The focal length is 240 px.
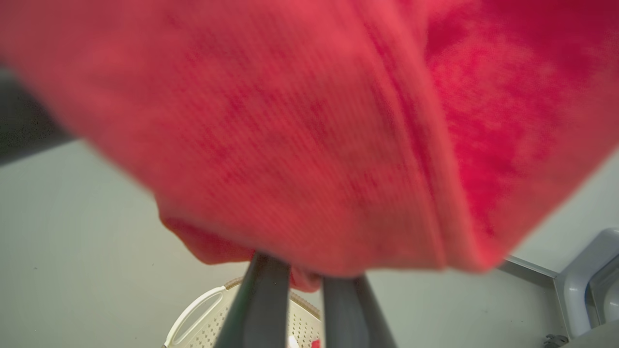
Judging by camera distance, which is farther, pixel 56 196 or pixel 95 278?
pixel 56 196

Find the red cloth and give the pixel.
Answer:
[310, 145]

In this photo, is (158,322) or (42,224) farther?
(42,224)

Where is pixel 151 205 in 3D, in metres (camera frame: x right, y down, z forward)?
(-0.518, 0.110, 0.779)

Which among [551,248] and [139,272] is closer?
[551,248]

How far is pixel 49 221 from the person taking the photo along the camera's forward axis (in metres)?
0.70

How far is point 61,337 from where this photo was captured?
446mm

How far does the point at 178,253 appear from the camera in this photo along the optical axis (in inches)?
25.09

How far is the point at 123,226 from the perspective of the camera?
70.5 cm

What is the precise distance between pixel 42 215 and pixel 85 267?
1.045 feet

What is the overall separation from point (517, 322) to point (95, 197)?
1280mm

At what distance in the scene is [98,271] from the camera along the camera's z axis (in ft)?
1.92

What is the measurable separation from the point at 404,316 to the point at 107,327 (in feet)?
2.14

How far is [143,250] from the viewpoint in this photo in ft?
2.11

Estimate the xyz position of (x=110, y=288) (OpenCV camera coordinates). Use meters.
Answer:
(-0.478, 0.281, 0.552)

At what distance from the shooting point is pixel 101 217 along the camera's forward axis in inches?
28.54

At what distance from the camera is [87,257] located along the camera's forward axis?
61.2cm

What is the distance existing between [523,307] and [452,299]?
179 millimetres
